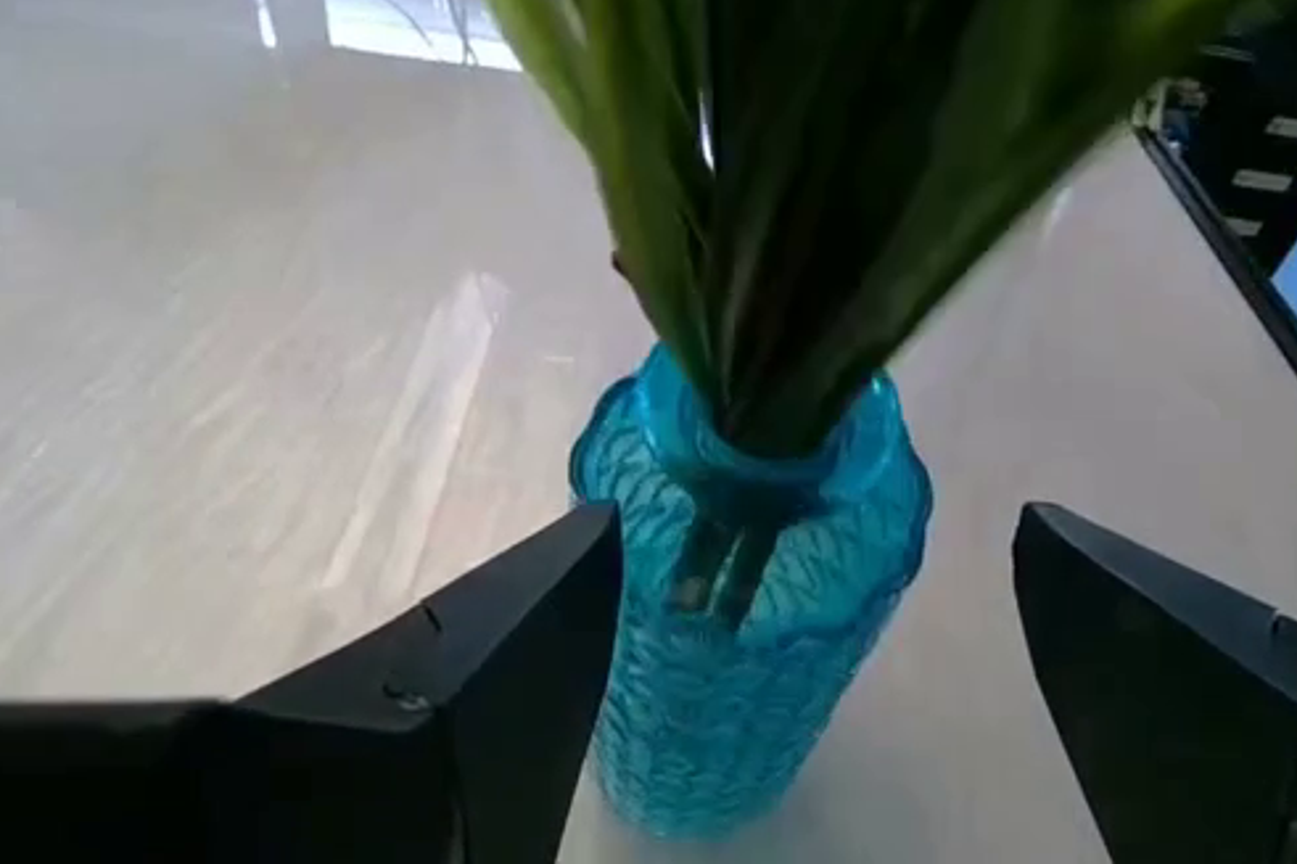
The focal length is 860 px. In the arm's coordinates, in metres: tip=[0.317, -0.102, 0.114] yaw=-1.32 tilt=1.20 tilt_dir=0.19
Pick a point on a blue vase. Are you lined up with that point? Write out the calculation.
Blue vase: pixel (740, 606)
Going straight down, the gripper lands at: (820, 547)
Gap right in the picture ≈ -0.008 m
Gap up in the picture ≈ -0.001 m
Picture right, in the arm's axes = (cos(yaw), sin(yaw)) = (cos(-1.32), sin(-1.32)) = (0.248, -0.969)
Picture up, in the arm's axes = (-sin(yaw), cos(yaw)) = (0.969, 0.248)
Move = gap right × picture right + gap up × picture up = -0.008 × (0.248, -0.969) + (-0.001) × (0.969, 0.248) = (-0.003, 0.008) m
New position = tip + move = (0.317, -0.102) + (-0.003, 0.008) = (0.314, -0.094) m
Length of the move = √((-0.003)² + 0.008²) = 0.009 m
Lined up (within 0.02 m)? 0.009 < 0.02, so yes
